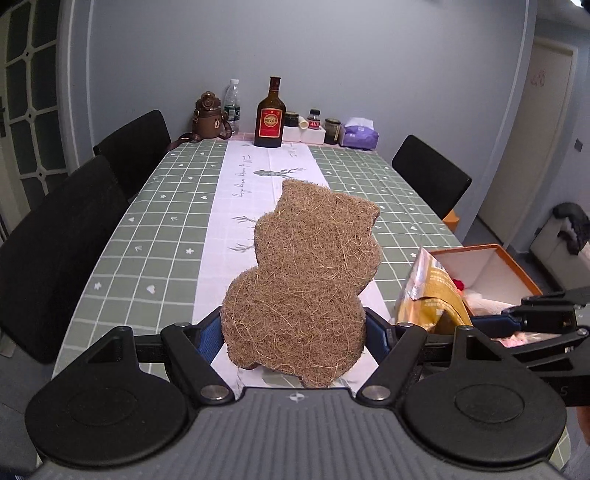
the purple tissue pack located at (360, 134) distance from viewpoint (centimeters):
102.4
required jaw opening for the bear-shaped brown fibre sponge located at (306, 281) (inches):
2.4
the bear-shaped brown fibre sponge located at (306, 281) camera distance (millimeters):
138
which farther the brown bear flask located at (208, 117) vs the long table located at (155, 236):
brown bear flask
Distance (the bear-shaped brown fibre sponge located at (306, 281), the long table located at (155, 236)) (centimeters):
42.9
